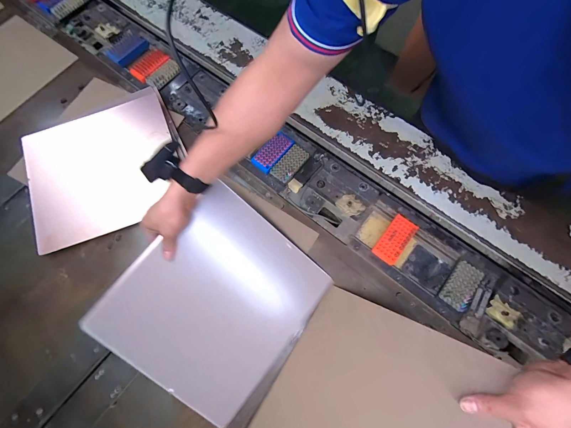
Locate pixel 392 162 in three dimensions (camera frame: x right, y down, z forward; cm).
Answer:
(25.0, -12.0, 61.0)

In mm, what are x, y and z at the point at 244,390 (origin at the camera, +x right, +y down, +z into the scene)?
(-83, 358, 530)

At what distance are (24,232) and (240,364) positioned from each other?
61.5cm

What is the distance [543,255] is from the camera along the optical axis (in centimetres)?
53.7

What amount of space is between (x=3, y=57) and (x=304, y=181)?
3.387 feet

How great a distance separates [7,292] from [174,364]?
0.436m

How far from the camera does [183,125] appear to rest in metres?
0.718

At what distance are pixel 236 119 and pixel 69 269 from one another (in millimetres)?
562

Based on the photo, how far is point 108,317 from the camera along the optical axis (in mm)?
482

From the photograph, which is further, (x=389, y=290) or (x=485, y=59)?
(x=389, y=290)

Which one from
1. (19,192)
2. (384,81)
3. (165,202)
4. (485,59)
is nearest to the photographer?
(485,59)

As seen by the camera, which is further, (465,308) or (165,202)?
(465,308)

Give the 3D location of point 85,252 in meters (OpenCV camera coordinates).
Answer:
(-0.474, 0.091, 0.621)

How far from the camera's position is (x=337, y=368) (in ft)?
1.864

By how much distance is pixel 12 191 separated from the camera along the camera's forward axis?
2.246ft

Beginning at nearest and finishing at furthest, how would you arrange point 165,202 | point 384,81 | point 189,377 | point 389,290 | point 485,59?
point 485,59 → point 165,202 → point 189,377 → point 389,290 → point 384,81

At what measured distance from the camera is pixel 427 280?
0.614 meters

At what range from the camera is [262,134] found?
0.404m

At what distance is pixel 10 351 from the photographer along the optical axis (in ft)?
1.848

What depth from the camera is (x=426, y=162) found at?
23.88 inches

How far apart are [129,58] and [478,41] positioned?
921 millimetres

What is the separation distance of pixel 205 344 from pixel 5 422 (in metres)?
0.400

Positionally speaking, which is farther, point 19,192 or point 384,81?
point 384,81
